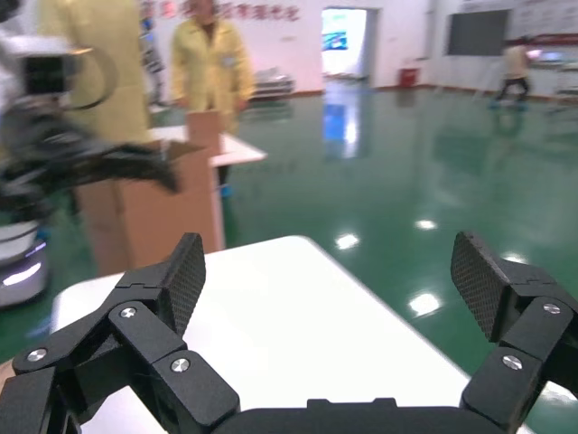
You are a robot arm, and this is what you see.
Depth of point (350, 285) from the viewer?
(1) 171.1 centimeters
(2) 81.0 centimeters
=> (2) 81.0 centimeters
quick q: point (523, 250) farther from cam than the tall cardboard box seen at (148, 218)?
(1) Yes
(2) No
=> (1) Yes
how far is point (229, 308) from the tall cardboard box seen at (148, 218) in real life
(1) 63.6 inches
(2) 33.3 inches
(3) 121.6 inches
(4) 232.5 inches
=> (2) 33.3 inches
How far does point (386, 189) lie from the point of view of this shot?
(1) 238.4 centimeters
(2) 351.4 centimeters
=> (2) 351.4 centimeters
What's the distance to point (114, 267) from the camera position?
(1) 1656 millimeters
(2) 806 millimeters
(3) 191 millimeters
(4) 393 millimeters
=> (1) 1656 millimeters
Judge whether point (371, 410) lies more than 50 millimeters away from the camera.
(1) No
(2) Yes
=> (2) Yes
